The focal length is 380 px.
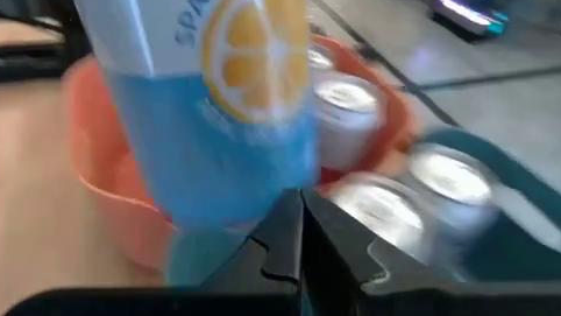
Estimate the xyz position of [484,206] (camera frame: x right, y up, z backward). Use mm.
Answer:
(141, -34, -265)

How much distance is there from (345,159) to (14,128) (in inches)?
14.86

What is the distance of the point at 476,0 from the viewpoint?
2818mm

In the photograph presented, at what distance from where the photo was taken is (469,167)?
285mm

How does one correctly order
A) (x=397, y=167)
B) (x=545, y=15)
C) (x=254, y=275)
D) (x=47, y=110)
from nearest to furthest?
(x=254, y=275) → (x=397, y=167) → (x=47, y=110) → (x=545, y=15)

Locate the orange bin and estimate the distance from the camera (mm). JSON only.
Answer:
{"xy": [396, 119], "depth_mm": 345}

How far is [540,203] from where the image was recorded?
0.290m

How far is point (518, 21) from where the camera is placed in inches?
124.96

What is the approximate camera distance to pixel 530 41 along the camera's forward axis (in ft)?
10.002

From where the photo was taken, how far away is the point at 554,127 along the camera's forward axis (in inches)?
85.45

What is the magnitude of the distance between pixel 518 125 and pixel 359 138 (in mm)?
2198

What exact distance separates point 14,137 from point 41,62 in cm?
14.5

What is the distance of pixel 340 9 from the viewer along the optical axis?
294.8 centimetres

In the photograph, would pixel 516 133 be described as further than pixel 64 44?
Yes

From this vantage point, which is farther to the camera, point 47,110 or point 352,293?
point 47,110

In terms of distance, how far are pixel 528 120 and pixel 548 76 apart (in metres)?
0.703

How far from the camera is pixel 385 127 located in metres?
0.350

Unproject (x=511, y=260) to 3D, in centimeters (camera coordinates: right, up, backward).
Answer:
(18.9, -8.4, -31.6)
